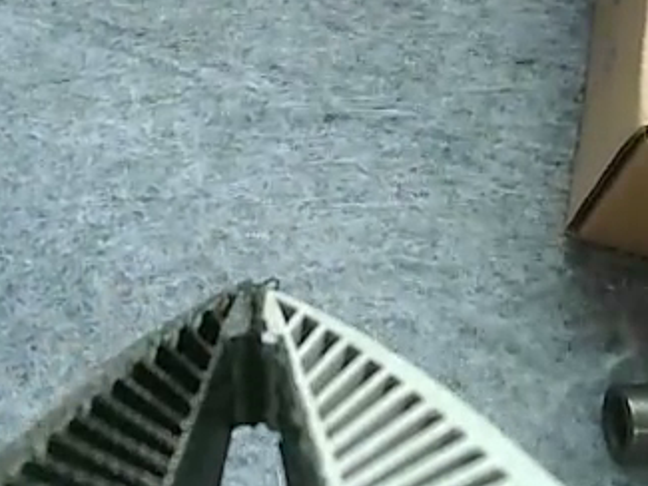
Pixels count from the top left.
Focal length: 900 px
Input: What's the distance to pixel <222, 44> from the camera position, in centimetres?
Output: 25.4 cm
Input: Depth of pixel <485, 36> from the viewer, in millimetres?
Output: 259 mm
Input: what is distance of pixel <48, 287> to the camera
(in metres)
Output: 0.220 m
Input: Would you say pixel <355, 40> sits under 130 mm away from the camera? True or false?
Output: false
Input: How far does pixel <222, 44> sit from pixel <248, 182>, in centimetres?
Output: 4.6 cm
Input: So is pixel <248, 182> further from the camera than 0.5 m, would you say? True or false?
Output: false
